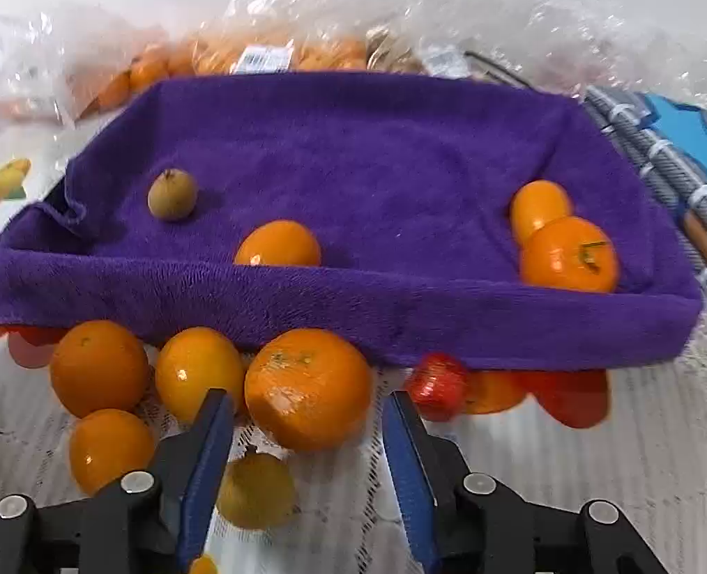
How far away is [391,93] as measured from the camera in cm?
28.3

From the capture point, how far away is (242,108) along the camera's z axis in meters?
0.29

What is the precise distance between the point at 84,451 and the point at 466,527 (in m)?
0.11

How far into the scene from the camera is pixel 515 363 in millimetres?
157

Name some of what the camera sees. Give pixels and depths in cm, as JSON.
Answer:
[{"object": "dull green fruit", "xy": [172, 195], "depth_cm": 20.1}, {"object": "smaller orange fruit", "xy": [199, 373], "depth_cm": 13.0}, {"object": "yellowish-green fruit", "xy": [256, 491], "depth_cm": 11.2}, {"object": "large mandarin", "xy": [308, 388], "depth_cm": 12.4}]

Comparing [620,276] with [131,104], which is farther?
[131,104]

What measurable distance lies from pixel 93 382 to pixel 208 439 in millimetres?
70

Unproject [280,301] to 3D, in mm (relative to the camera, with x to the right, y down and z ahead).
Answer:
(-25, 5, 148)

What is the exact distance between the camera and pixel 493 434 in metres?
0.14

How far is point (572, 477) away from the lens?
0.432ft

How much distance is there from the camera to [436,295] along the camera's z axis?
0.14 meters

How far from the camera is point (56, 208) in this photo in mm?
186

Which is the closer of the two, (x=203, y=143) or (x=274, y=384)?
(x=274, y=384)

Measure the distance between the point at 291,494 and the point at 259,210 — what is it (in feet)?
0.49

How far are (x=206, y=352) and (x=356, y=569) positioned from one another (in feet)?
0.28

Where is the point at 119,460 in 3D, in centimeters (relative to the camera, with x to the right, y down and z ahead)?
(-7.1, 5.4, 11.0)

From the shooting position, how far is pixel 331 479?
13.3 centimetres

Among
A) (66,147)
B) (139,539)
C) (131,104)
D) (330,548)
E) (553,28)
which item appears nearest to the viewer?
(139,539)
